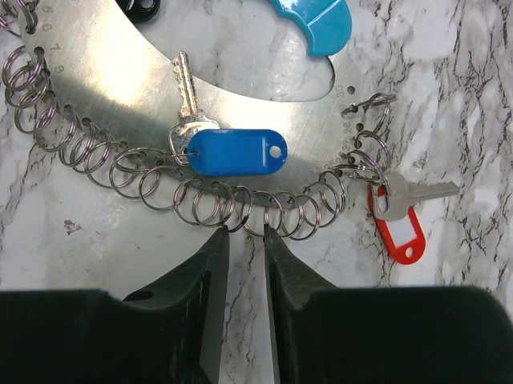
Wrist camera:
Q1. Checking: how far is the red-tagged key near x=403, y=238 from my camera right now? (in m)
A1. 0.170

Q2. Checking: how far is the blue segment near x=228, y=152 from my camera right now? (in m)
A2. 0.150

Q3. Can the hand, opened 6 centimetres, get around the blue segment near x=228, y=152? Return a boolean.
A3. True

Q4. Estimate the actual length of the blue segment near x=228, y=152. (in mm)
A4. 48

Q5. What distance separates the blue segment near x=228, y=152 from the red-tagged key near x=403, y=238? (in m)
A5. 0.105

